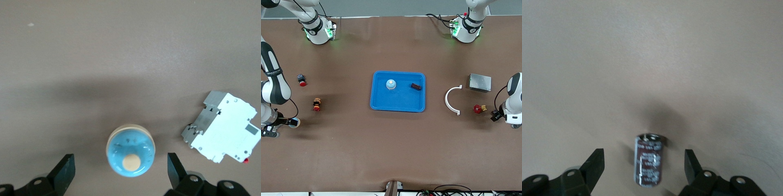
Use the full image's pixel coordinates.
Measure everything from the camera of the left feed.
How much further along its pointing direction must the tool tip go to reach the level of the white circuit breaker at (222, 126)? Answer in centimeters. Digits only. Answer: 1.6
